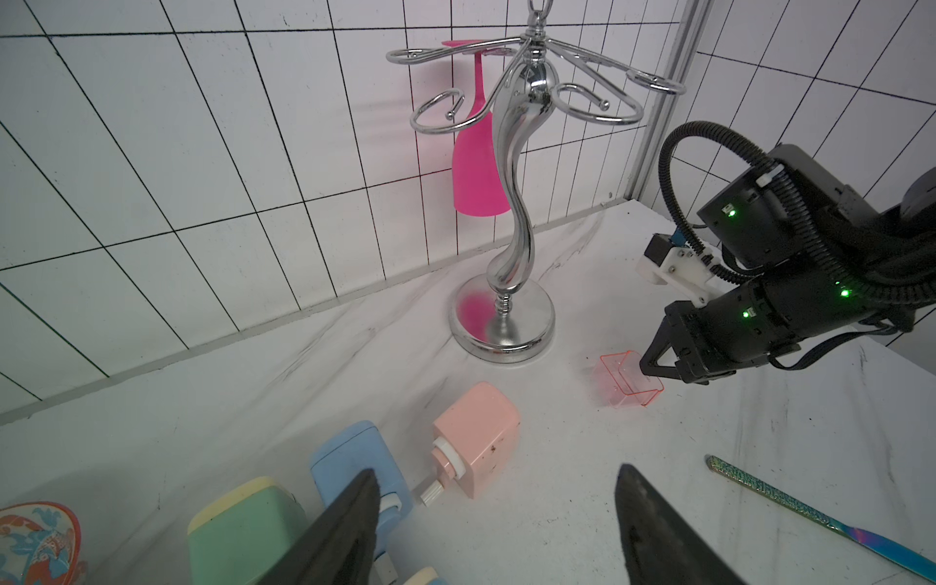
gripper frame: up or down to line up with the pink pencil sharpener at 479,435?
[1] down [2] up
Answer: [1]
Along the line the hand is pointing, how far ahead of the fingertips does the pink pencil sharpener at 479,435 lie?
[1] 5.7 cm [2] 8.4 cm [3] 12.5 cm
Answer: [3]
